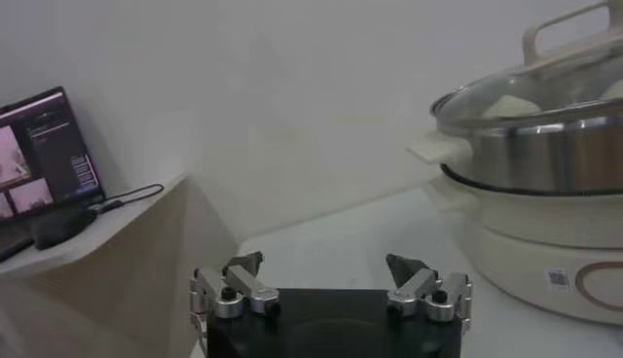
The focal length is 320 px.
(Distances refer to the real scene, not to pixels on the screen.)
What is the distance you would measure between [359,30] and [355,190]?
0.330 metres

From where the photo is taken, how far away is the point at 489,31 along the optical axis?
0.617 meters

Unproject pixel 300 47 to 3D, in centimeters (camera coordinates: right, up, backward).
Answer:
(-2.5, 26.4, -63.4)

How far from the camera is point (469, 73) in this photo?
2.111ft

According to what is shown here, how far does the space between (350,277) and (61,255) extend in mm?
396

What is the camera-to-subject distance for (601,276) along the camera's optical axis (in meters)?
0.277

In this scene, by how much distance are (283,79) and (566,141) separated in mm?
511

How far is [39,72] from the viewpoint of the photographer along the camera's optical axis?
2.163ft

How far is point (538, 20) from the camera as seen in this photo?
1.991 ft

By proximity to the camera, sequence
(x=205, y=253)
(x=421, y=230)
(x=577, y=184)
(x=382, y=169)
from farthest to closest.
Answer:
(x=205, y=253) → (x=382, y=169) → (x=421, y=230) → (x=577, y=184)

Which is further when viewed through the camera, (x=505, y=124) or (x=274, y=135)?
(x=274, y=135)

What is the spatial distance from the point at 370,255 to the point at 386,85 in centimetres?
34.6

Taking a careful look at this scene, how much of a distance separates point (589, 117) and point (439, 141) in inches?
5.13

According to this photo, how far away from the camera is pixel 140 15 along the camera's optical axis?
2.037 ft

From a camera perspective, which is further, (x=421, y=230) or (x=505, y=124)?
(x=421, y=230)

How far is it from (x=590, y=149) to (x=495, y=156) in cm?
6.9

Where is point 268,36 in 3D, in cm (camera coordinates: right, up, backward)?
(-8.8, 28.3, -62.8)

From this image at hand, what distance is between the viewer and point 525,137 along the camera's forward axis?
27.2 centimetres

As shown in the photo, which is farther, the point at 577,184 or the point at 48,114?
the point at 48,114

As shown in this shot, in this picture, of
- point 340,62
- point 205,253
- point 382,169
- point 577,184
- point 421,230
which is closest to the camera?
point 577,184

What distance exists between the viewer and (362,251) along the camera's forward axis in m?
0.553

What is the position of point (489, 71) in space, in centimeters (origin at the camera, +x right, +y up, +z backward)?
(35.5, 22.0, -64.1)

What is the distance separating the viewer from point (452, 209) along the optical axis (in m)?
0.349
